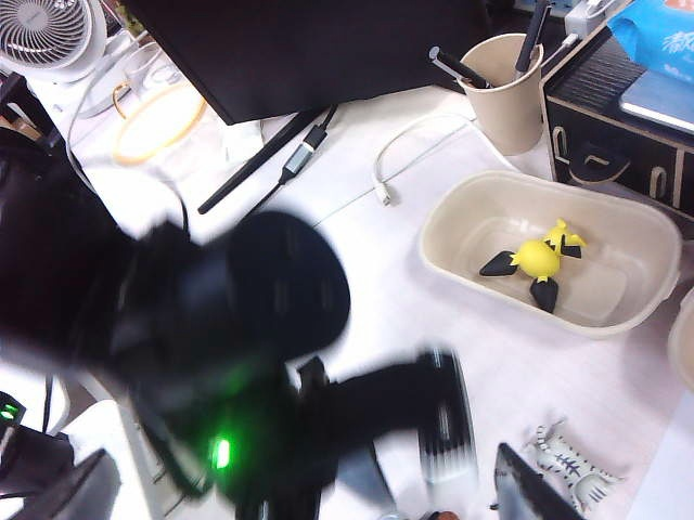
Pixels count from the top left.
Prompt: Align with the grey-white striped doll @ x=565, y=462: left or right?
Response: Right.

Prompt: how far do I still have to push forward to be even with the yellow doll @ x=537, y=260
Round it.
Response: 28cm.

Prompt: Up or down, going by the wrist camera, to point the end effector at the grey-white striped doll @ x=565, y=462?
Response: Down.

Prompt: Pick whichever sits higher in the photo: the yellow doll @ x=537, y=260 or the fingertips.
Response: The yellow doll @ x=537, y=260.

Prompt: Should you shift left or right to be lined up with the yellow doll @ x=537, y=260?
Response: Right.

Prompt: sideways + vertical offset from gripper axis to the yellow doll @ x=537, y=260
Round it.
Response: Right: 15cm; down: 13cm.

